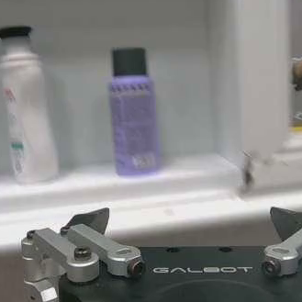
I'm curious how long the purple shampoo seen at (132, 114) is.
11.7 centimeters.

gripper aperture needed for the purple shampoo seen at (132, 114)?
4.1 centimeters.

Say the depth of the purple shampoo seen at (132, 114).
32.8 centimeters.

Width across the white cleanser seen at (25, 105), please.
3.4 centimeters.

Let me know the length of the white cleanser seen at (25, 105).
14.0 centimeters.

